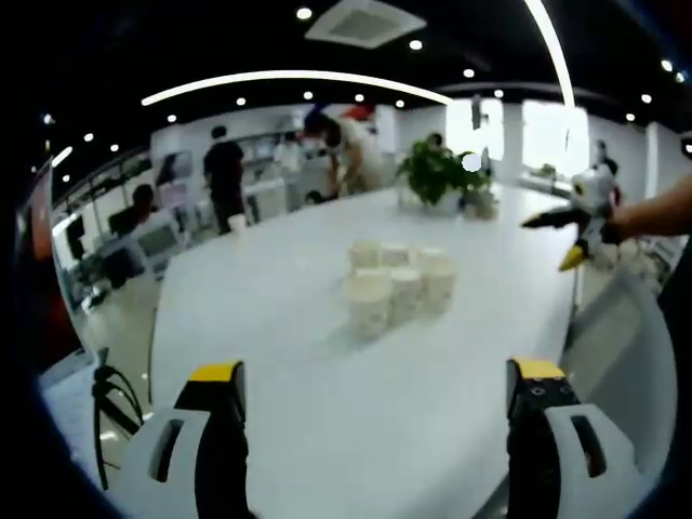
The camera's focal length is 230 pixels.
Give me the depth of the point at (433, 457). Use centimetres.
17.5 cm
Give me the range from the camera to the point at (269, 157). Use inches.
190.6 in
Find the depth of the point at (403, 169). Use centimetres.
92.1 cm
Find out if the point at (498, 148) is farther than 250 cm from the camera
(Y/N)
Y
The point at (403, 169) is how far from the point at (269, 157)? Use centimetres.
516.3 cm
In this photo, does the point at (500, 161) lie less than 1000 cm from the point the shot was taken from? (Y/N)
Y
